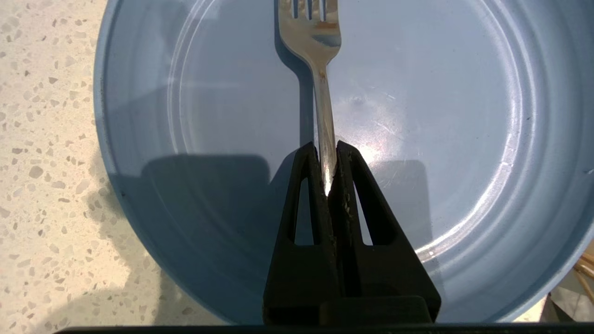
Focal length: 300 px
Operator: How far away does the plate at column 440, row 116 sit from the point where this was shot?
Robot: Roughly 138 millimetres
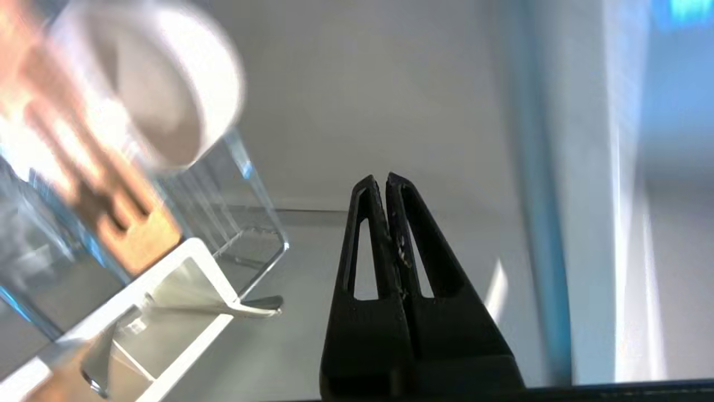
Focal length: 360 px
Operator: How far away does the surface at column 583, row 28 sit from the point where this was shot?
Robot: Roughly 232 millimetres
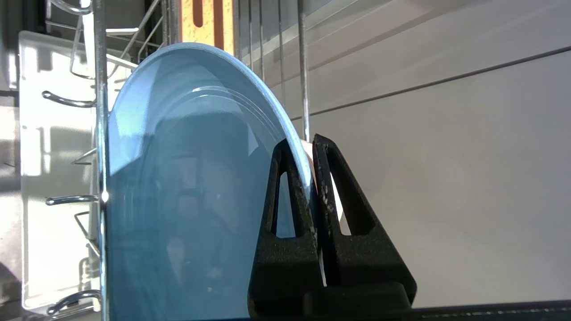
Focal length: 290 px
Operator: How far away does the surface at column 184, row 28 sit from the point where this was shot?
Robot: Roughly 226 millimetres
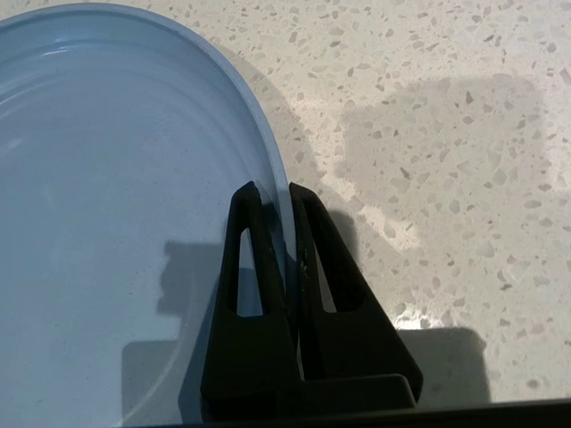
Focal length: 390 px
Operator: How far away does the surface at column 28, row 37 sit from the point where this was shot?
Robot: Roughly 159 millimetres
